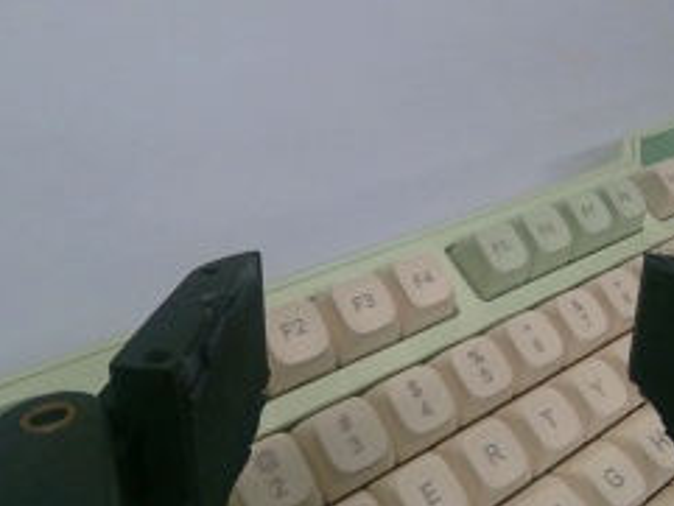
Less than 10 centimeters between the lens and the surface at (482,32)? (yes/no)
no
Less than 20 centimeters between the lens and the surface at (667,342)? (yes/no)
yes
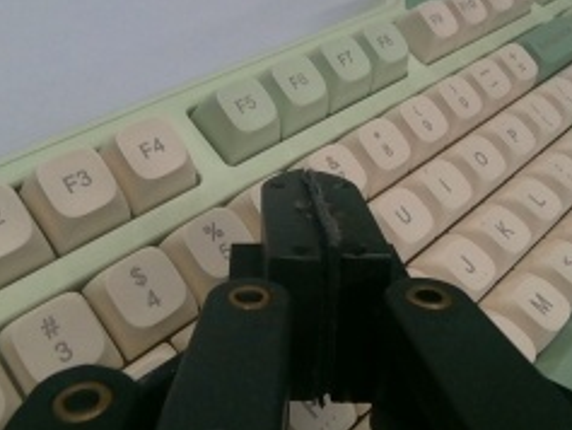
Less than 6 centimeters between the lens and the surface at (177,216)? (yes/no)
no
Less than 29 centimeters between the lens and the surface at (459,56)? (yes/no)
yes
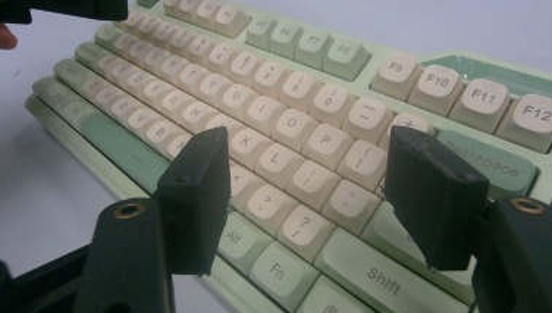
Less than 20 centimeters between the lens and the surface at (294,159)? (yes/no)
yes
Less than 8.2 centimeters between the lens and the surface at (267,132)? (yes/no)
no
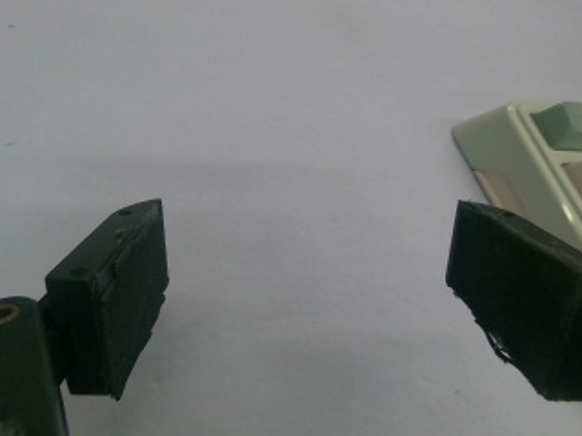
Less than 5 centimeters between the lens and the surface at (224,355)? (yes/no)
no
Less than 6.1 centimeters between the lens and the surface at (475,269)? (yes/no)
no
